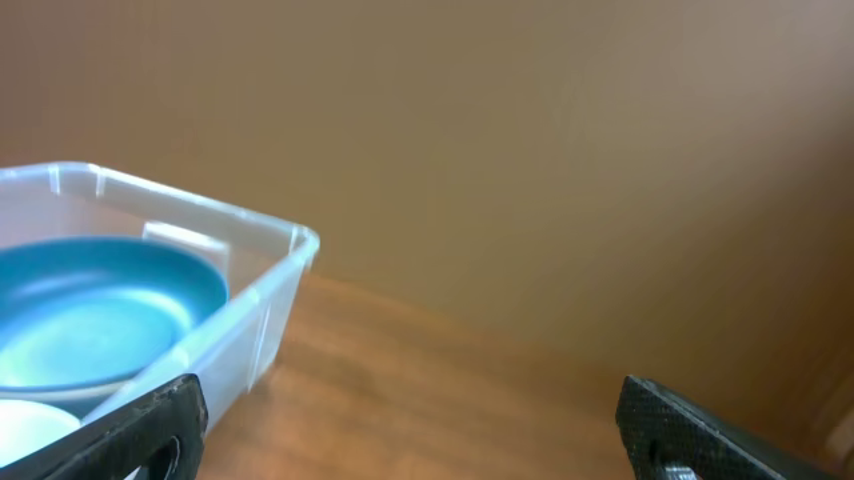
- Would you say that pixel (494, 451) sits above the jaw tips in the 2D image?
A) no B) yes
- A)
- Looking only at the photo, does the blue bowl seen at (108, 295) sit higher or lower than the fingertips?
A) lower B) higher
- B)
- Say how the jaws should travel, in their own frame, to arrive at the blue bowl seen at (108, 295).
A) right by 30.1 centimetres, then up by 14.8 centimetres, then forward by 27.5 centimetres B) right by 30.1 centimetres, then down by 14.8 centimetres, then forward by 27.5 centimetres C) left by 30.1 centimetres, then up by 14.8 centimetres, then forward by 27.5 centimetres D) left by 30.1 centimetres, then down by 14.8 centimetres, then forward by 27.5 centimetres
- D)
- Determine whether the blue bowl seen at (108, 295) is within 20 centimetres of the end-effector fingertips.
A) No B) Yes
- A)
